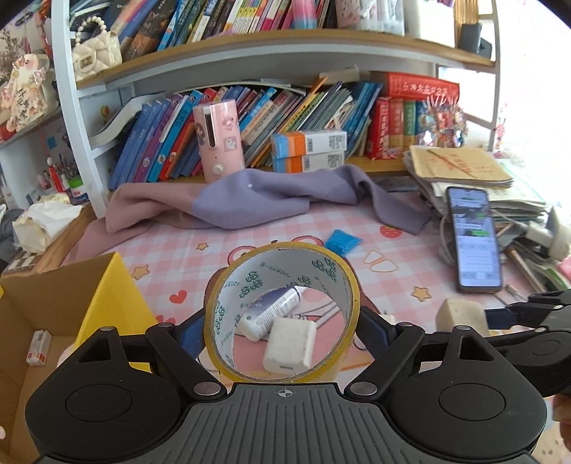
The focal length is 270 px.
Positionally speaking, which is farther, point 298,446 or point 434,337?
point 434,337

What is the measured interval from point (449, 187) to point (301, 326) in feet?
0.980

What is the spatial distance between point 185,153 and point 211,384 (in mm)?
556

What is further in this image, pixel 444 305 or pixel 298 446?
pixel 444 305

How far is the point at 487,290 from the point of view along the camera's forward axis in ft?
0.896

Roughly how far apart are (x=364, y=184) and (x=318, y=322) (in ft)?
0.896

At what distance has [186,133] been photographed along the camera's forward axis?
48.0cm

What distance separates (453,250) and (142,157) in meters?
0.626

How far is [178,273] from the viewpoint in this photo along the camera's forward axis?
0.360 m

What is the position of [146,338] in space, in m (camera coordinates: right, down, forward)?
(-0.051, 0.033, 0.083)

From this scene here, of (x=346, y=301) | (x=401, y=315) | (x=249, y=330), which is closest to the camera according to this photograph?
(x=346, y=301)

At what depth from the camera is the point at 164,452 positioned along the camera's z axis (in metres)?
0.036

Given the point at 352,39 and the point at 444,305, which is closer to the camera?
the point at 444,305

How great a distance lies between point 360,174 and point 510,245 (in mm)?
291

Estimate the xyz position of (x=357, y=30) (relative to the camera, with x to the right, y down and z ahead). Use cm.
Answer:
(12.4, -37.8, 33.9)

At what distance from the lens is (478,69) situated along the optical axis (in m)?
0.410

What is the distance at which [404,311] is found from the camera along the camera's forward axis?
0.280 metres

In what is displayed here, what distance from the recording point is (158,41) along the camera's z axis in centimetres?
37.7

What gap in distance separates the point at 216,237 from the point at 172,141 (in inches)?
10.32

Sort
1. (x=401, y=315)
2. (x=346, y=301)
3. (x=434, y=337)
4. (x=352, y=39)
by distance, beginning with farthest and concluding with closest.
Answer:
1. (x=352, y=39)
2. (x=401, y=315)
3. (x=346, y=301)
4. (x=434, y=337)

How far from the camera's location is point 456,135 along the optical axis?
492mm

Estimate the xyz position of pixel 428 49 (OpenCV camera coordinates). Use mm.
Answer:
(276, -387, 359)

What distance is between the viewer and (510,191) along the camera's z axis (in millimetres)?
324
